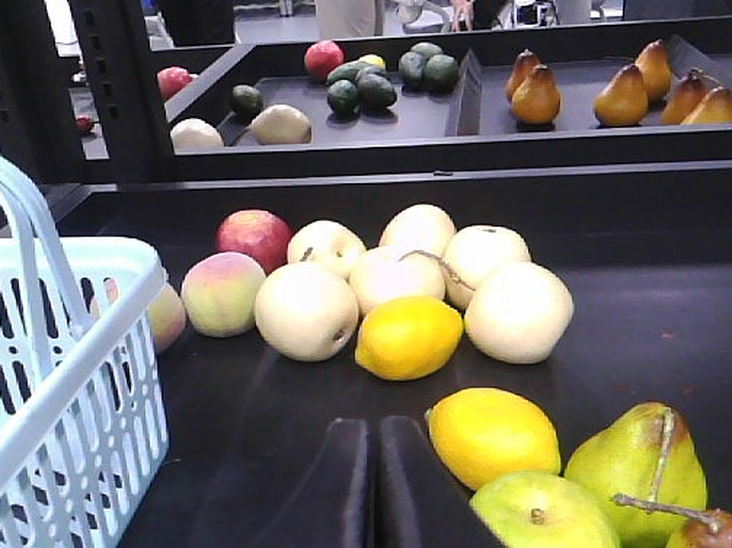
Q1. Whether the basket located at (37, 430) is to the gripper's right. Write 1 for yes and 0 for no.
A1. 0

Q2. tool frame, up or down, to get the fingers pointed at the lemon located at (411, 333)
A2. The gripper should go down.

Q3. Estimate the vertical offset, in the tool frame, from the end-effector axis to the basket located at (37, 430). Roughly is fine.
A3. It's 10 centimetres down.

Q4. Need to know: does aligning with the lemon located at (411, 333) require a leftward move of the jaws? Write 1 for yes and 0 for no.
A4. 0

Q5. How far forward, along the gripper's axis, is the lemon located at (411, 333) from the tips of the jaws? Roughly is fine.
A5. Roughly 40 centimetres.

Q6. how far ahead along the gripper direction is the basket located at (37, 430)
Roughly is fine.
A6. Around 18 centimetres to go.

